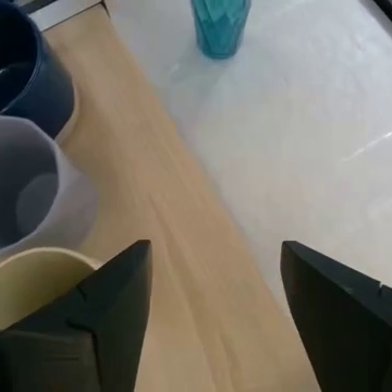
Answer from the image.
Q1. fingertips to the tan cup at pixel (24, 293), forward component along the gripper's axis only?
Options: 3.8 cm | 6.1 cm
A1. 6.1 cm

Q2. Do the fingers need to come up or go down in the wrist cam's view to aim at the tan cup at pixel (24, 293)?
Options: down | up
A2. down

Q3. Is the tan cup at pixel (24, 293) to the gripper's left or to its right?
Options: left | right
A3. left

